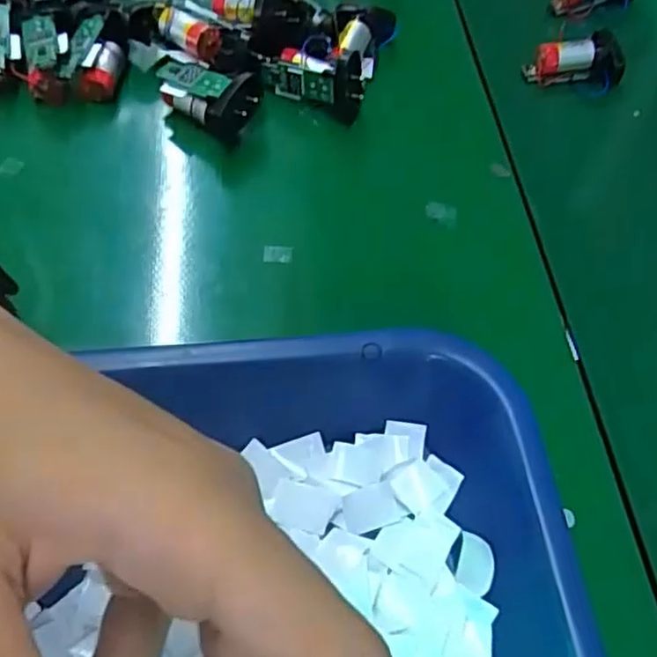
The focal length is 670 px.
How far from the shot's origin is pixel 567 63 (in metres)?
0.37

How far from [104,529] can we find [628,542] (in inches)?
30.35

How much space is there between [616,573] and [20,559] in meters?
0.78

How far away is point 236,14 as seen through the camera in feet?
1.13

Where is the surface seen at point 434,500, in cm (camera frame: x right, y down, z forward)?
(3.8, 6.2, 24.2)

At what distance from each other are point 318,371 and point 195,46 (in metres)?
0.18

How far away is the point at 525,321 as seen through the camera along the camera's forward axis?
28.99 inches

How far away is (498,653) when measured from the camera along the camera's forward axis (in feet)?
0.69

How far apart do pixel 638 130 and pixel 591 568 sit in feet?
1.83

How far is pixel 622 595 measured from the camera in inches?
29.48

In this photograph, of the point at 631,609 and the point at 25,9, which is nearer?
the point at 25,9

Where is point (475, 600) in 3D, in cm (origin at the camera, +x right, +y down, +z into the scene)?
(4.8, 8.8, 21.8)

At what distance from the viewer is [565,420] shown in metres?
0.76

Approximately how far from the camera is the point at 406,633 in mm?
215

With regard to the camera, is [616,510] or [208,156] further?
[616,510]

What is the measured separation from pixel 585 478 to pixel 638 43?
0.52 m

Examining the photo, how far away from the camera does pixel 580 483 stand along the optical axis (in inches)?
30.21

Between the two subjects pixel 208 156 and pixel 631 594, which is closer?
pixel 208 156

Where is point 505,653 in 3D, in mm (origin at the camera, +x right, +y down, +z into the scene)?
(55, 101, 209)

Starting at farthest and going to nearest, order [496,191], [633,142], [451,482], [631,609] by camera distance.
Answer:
[633,142] → [631,609] → [496,191] → [451,482]

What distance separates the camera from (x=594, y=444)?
0.76 m

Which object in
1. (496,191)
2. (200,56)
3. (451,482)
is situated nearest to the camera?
(451,482)
